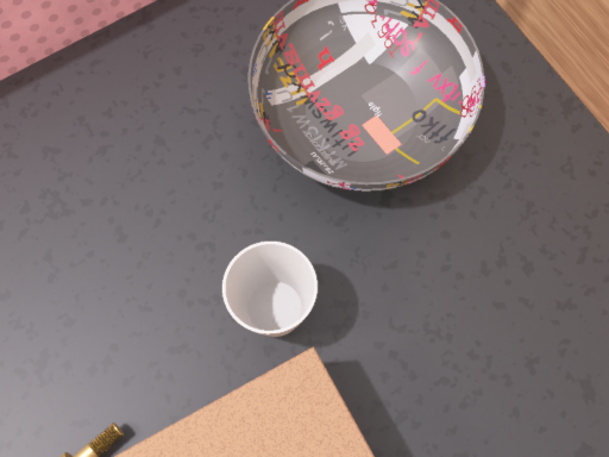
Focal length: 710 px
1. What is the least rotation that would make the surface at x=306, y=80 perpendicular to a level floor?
~60 degrees
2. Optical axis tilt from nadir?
~19 degrees
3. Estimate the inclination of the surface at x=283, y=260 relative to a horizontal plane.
~81 degrees
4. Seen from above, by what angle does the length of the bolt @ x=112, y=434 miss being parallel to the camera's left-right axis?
~42 degrees
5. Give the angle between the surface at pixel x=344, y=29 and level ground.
~41 degrees
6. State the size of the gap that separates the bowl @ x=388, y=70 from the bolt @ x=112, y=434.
~17.9 cm
